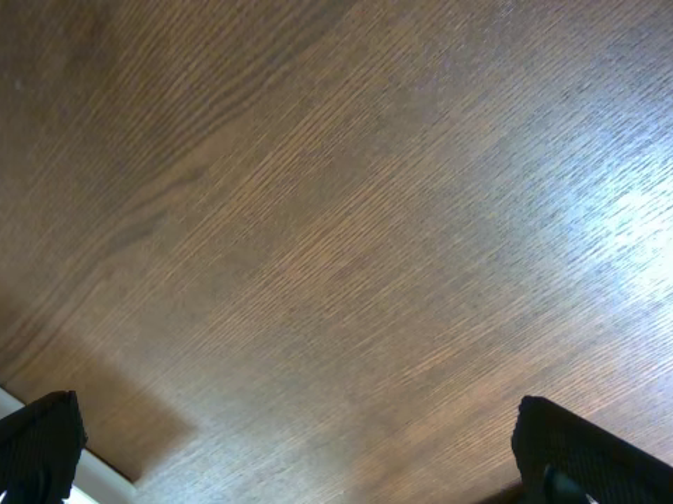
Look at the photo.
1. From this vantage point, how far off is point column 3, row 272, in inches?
11.3 inches
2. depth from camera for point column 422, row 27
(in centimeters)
22.5 centimeters
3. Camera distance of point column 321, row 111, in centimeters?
24.2 centimeters
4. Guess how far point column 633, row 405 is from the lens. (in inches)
12.3 inches
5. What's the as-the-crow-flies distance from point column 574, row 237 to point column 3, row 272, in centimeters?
35.8 centimeters
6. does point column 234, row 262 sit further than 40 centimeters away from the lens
No
